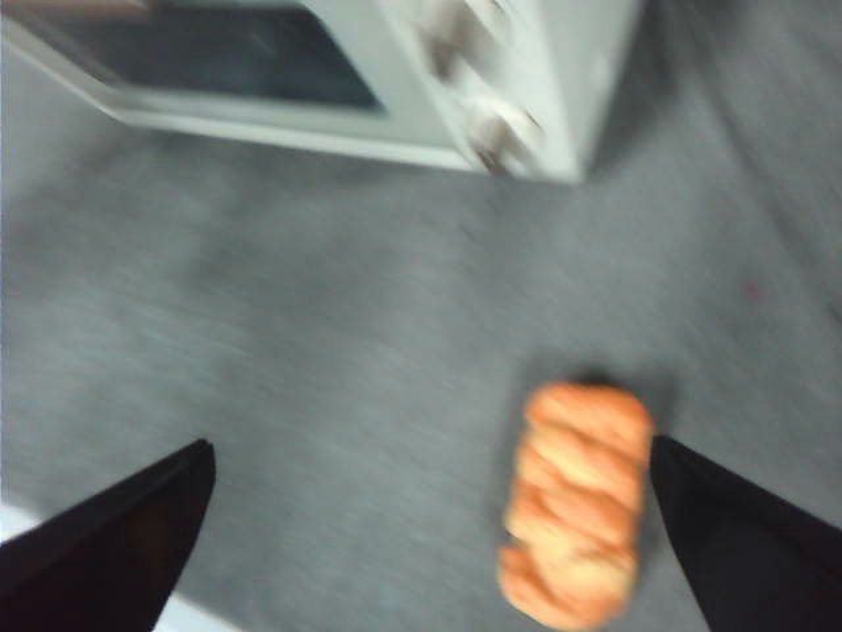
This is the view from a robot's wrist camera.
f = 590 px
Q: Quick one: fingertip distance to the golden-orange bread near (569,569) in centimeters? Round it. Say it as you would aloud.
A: Seventeen centimetres
